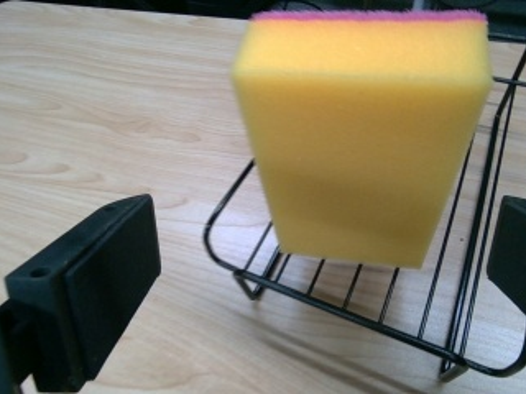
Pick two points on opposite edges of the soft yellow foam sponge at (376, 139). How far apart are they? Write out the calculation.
Actual size ≈ 6.6 cm
Edge pixels: (250, 139), (470, 139)
Apparent size = 470 − 250 = 220 px
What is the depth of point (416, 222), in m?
0.137
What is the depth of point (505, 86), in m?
0.288
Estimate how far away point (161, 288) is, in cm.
22.1
